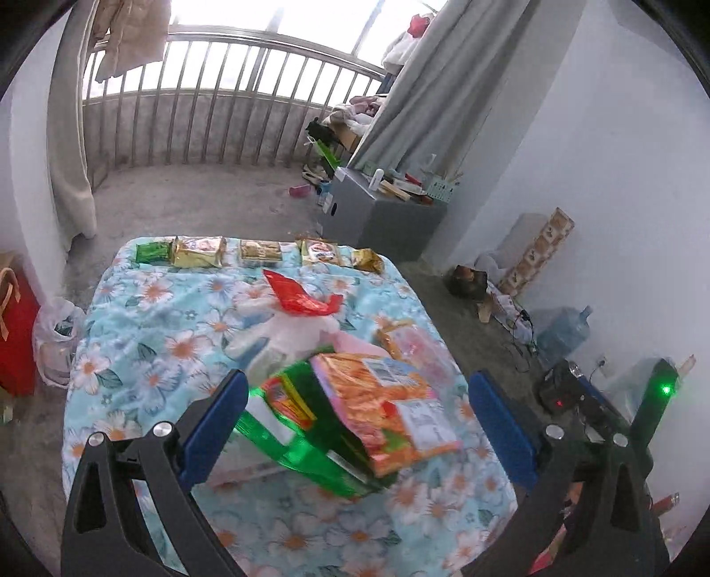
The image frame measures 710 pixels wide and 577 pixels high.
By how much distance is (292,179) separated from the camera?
1.94m

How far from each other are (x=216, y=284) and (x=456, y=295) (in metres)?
1.45

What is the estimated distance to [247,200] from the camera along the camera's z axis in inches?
59.47

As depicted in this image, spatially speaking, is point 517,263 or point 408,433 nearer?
point 408,433

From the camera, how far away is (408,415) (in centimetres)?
23.0

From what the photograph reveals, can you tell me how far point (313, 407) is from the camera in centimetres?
25.4

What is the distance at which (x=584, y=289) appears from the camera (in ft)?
4.28

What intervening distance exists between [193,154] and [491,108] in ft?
6.81

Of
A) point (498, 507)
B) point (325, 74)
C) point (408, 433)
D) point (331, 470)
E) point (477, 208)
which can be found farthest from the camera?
point (325, 74)

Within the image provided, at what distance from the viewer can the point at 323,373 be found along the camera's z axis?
255 millimetres

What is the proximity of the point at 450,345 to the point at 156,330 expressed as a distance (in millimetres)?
1215

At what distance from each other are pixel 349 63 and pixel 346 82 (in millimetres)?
182

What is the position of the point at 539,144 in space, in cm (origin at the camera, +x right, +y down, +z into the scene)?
(107.0, -89.7, 112.8)

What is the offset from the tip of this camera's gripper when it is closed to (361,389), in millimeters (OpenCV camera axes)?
(6, 50, 114)

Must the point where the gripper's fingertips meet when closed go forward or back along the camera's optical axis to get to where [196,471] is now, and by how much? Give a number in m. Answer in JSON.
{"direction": "back", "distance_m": 0.071}

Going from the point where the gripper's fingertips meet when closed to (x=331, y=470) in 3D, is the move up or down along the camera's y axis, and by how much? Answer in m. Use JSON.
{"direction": "down", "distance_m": 0.101}

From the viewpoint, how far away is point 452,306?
1.49m

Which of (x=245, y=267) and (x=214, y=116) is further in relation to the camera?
(x=214, y=116)

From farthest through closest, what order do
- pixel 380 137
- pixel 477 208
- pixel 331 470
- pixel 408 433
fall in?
pixel 477 208 > pixel 380 137 > pixel 408 433 > pixel 331 470

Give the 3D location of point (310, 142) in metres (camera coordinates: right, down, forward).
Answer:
(-0.277, -0.971, 1.487)

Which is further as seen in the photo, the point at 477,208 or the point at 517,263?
the point at 517,263

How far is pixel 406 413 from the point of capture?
0.23 meters

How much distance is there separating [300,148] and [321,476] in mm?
2379

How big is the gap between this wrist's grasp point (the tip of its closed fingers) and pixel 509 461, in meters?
0.08

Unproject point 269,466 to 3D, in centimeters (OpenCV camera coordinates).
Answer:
(-7.8, 15.2, 20.6)

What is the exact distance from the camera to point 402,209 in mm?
1221

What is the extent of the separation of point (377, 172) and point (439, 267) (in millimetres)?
780
